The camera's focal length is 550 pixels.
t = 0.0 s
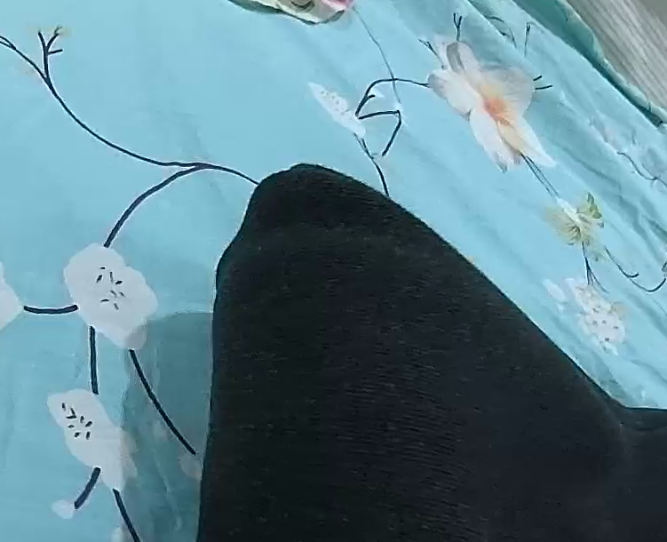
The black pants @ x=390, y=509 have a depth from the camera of 0.089 m.
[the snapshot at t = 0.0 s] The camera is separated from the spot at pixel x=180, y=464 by 0.125 m.
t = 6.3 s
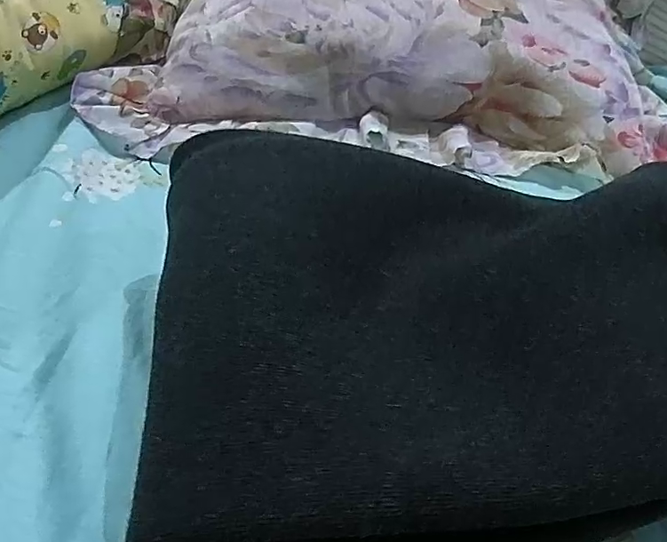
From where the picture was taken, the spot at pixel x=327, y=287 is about 0.136 m away.
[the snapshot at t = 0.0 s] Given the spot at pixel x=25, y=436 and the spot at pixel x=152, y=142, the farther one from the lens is the spot at pixel x=152, y=142.
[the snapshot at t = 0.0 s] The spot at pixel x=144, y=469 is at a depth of 0.119 m.
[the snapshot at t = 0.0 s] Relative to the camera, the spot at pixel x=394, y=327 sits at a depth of 0.105 m.
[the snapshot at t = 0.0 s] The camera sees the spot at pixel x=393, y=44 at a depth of 0.339 m.
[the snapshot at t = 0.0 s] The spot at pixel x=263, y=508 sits 0.089 m from the camera.
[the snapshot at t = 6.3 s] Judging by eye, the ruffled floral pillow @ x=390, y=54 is 0.348 m from the camera.
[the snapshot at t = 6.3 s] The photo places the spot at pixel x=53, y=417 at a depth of 0.164 m.
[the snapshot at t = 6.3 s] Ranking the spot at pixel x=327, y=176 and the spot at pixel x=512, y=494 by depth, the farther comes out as the spot at pixel x=327, y=176.
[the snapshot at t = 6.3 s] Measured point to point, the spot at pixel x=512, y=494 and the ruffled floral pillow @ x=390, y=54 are 0.313 m apart.
